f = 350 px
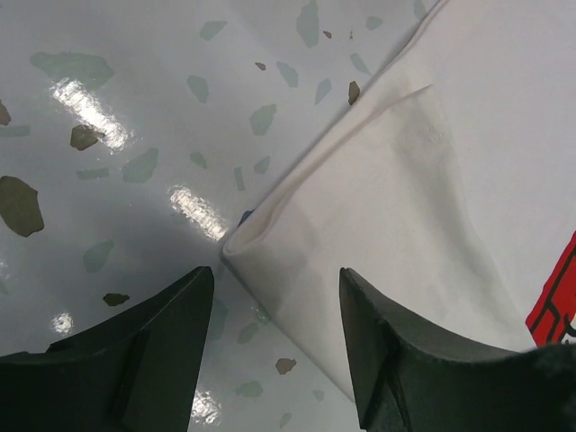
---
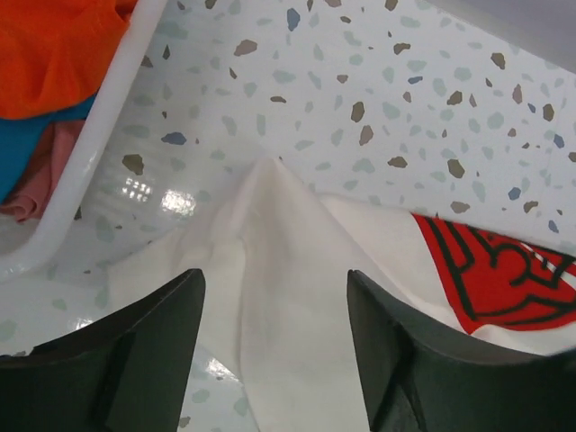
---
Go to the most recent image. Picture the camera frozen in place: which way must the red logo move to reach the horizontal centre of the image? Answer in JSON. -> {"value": "left"}
